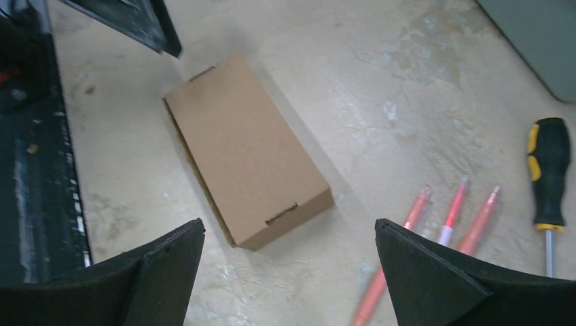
What direction should the gripper shift laterally to get closer to the yellow-and-black screwdriver near (x=549, y=142)?

right

If the robot picked up the box near (x=263, y=181), would it need to carry it left or right to reach the yellow-and-black screwdriver near (x=549, y=142)?

right

Assess: does a 6 centimetres forward motion of the gripper take the fingertips past the box near (x=263, y=181)? Yes or no?

no

